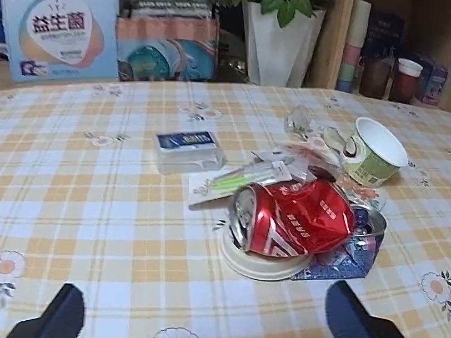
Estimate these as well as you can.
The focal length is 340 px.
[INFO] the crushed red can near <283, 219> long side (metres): 0.11
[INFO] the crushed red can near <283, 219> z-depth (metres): 0.26
